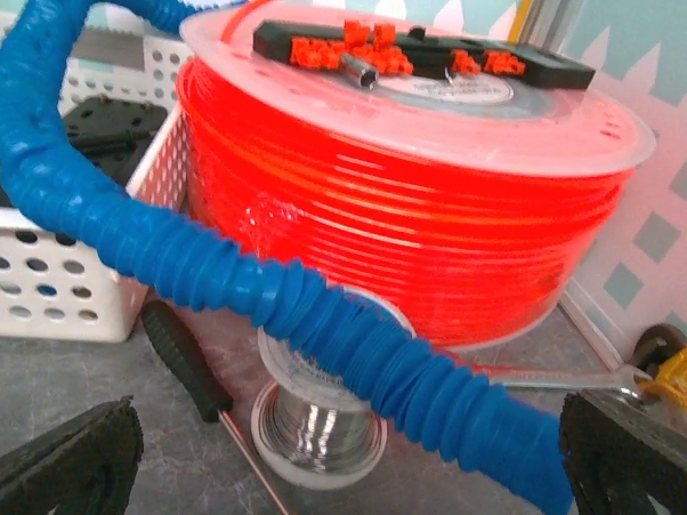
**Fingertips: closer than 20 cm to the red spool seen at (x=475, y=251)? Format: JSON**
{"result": true}

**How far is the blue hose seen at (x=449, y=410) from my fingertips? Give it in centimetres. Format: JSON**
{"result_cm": 4.0}

